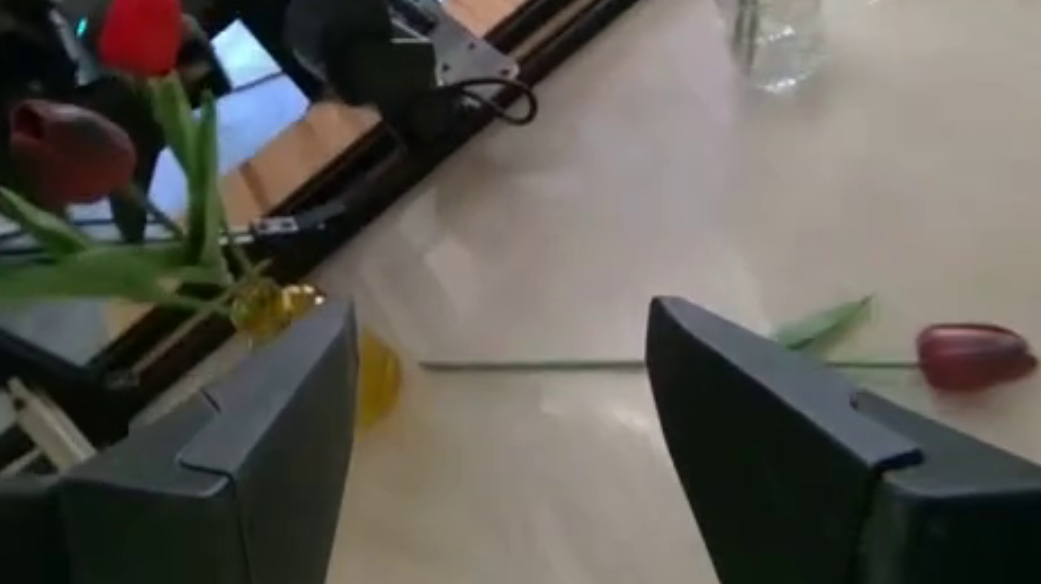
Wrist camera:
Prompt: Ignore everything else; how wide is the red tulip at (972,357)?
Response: About 3.0cm across.

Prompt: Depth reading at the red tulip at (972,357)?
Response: Its depth is about 34.7cm.

